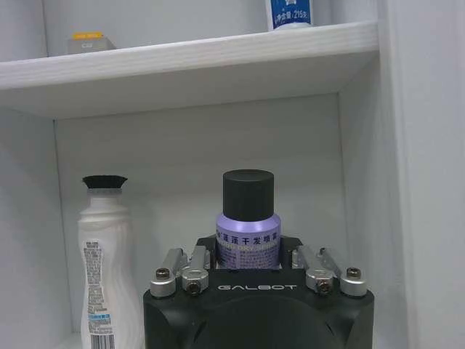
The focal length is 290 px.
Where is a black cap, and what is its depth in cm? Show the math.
Location: (248, 188)
Edges: (223, 195), (273, 195)
Size in pixels = 273 − 223 = 50 px
Physical size ≈ 3.2 cm
Depth = focal length × physical size ÷ size in pixels = 290 × 3.2 ÷ 50 = 18.6 cm
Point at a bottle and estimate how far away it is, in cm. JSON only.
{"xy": [112, 310], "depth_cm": 21.4}
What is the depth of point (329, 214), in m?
0.26
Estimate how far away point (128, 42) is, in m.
0.27
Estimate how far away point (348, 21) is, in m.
0.20
